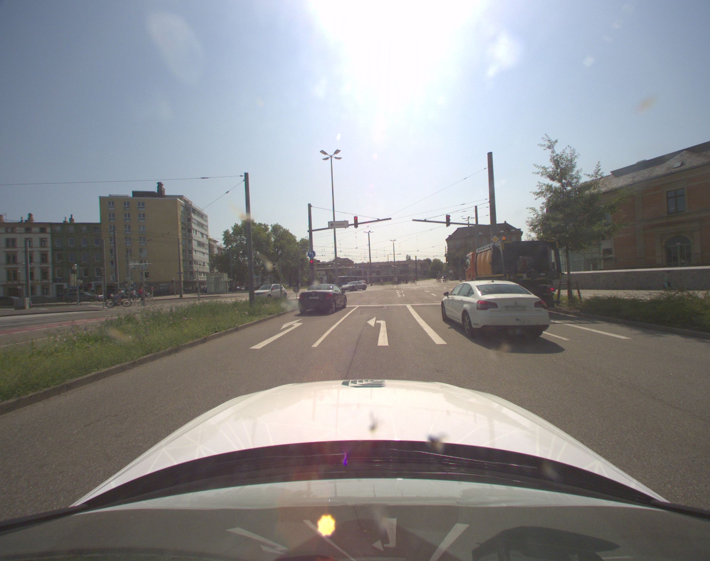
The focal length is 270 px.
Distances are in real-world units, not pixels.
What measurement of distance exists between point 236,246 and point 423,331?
247 feet

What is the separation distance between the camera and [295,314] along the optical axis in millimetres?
12570

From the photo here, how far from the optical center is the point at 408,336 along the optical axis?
714 cm

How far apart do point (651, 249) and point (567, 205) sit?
29.5 meters

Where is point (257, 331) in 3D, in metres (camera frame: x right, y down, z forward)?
(-3.21, 1.62, 8.33)

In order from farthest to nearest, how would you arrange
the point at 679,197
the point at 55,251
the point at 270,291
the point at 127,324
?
the point at 55,251, the point at 679,197, the point at 270,291, the point at 127,324

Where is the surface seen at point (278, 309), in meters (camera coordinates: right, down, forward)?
(-3.76, 1.41, 12.21)

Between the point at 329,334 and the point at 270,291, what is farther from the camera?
the point at 270,291

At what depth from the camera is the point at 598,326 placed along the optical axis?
7911 mm

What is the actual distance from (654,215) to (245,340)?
1661 inches

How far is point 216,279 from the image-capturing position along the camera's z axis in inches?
2137

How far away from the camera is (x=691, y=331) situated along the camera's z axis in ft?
21.1

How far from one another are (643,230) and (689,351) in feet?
118

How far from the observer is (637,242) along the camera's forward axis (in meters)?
30.8

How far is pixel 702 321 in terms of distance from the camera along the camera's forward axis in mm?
6493

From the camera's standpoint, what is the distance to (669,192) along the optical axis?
27.9 metres

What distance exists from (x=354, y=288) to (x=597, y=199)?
1180 inches

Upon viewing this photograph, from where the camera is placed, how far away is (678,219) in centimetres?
2732

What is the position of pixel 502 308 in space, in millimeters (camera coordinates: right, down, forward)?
(3328, 685, 6202)

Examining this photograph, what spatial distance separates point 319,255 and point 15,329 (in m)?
15.2

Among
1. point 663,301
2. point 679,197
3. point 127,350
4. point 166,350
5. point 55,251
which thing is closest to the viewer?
point 127,350

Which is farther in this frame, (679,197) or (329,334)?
(679,197)

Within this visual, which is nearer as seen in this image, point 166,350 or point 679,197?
point 166,350
